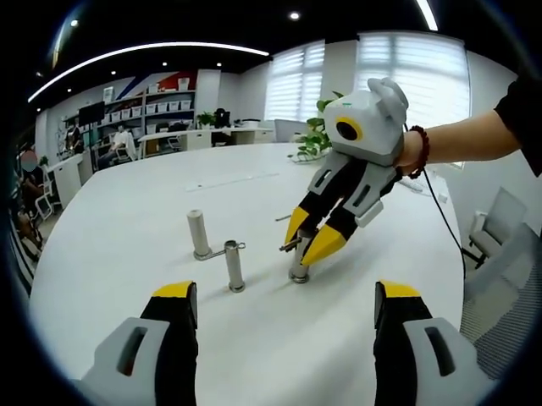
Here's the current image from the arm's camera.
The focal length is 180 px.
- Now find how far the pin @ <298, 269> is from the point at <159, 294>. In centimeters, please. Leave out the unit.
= 14.5
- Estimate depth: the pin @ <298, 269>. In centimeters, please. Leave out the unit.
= 18.9
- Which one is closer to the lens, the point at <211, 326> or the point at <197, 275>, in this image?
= point at <211, 326>
